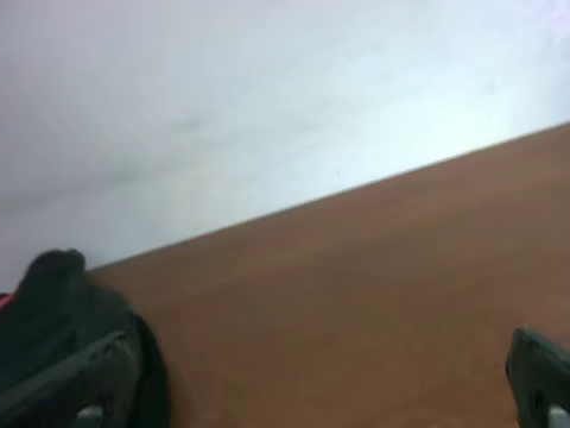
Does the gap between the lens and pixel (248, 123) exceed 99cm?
no

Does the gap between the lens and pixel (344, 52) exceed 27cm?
yes

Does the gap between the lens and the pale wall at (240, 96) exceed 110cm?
no

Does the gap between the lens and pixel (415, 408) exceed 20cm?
yes

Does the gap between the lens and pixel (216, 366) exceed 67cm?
no

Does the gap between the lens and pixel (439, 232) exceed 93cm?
no

